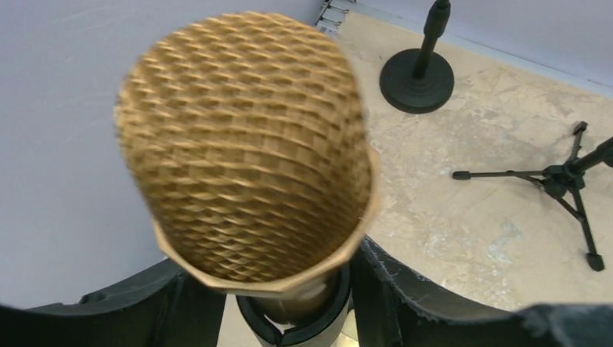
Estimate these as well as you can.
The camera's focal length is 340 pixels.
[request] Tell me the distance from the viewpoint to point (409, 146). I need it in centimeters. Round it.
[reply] Around 48 centimeters
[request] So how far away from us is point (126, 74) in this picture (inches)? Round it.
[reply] Around 13 inches
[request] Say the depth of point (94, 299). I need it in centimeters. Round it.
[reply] Around 7 centimeters
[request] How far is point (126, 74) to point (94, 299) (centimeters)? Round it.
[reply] Around 31 centimeters
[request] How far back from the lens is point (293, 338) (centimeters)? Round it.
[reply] Around 12 centimeters
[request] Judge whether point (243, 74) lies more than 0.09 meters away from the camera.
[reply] No
